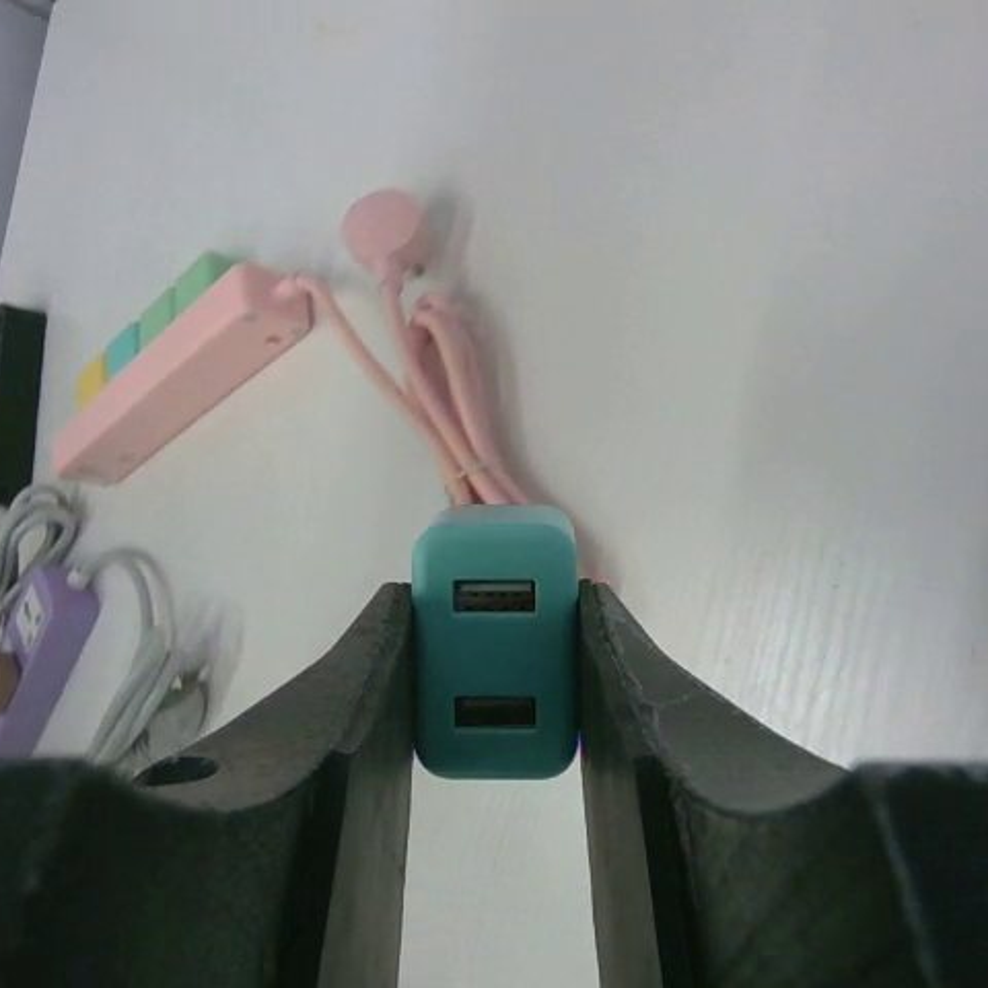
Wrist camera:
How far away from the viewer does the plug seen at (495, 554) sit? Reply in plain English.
The depth is 0.130 m.
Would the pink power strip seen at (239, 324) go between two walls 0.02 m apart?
no
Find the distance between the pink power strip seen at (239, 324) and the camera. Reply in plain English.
Its depth is about 0.441 m.
